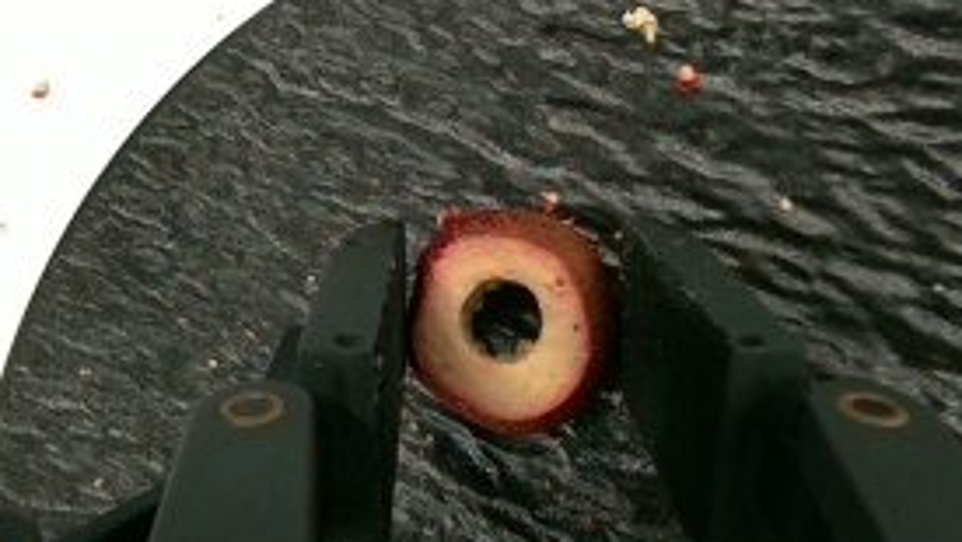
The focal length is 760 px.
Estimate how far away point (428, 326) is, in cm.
8.6
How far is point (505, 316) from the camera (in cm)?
9.1
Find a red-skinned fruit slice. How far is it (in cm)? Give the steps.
Pixel: (512, 323)
Endpoints: (512, 211), (512, 431)
Size in the image = 431 - 211 = 220 px
Physical size ≈ 2.4 cm
Distance = focal length * physical size / size in the image = 760 * 2.4 / 220 = 8.3 cm
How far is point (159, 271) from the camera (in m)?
0.131
